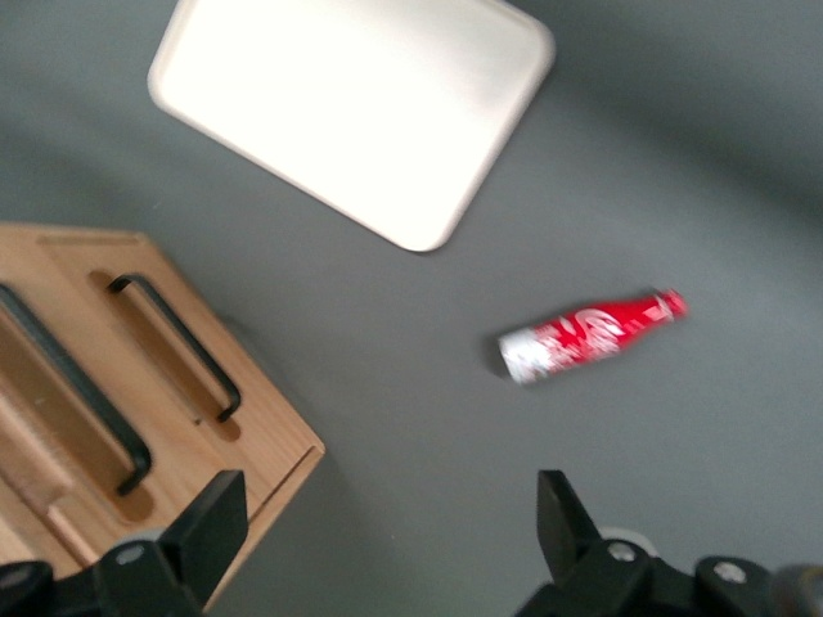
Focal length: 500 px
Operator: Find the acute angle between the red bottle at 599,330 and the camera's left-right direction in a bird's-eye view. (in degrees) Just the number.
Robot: 20
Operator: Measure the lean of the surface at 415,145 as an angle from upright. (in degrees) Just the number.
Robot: 90
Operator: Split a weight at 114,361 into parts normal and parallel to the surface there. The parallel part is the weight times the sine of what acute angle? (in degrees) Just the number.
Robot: 87
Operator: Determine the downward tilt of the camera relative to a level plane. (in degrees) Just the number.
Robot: 80
